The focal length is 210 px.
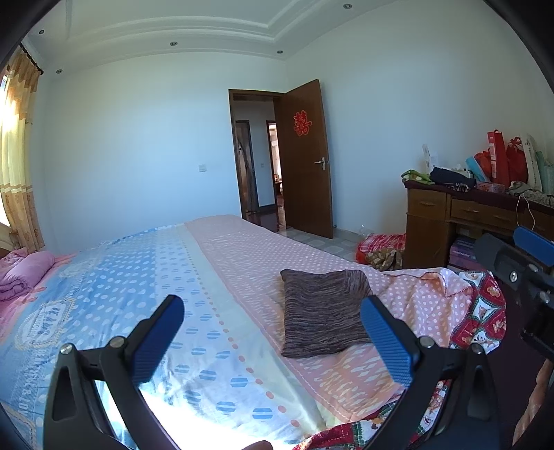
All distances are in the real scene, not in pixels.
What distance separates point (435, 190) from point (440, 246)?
1.224 ft

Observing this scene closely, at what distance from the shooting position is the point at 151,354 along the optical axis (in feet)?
0.227

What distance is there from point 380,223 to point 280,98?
210.9 cm

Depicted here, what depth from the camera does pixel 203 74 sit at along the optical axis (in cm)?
190.8

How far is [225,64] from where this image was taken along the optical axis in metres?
2.004

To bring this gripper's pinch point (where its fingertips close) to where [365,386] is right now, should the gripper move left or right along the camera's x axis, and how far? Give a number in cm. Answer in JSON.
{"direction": "right", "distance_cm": 14.5}

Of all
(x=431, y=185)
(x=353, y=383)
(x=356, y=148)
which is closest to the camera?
(x=353, y=383)

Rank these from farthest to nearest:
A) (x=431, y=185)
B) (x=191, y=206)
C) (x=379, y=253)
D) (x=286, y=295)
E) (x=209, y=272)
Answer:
(x=191, y=206) > (x=379, y=253) > (x=431, y=185) > (x=209, y=272) > (x=286, y=295)

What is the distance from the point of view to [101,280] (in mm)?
674

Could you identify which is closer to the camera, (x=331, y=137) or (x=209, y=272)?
(x=209, y=272)

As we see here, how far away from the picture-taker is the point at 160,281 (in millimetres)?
658

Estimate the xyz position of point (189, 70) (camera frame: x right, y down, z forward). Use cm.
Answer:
(-96.1, -197.7, 180.8)

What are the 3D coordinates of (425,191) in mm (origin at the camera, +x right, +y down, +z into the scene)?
(968, -283, 1050)

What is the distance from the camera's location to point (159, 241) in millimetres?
1121

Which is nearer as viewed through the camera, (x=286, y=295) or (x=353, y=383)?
(x=353, y=383)

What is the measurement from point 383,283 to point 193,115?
2.424m

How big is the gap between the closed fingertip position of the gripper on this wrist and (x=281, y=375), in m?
0.256

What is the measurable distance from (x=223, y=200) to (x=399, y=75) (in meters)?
2.331

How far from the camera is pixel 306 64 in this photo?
80.50 inches

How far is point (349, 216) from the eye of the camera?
2310mm

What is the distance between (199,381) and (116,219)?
2154 mm

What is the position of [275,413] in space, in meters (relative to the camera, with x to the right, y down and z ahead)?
(0.007, 0.257, 0.229)

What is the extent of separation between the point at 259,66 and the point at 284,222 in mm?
2469

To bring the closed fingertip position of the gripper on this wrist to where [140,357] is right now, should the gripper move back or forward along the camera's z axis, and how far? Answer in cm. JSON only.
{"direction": "back", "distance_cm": 6.9}

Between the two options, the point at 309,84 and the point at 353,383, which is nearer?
the point at 353,383

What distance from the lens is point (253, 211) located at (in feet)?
13.410

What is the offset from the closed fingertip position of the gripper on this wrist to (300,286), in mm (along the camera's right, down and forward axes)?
(75, 90, 382)
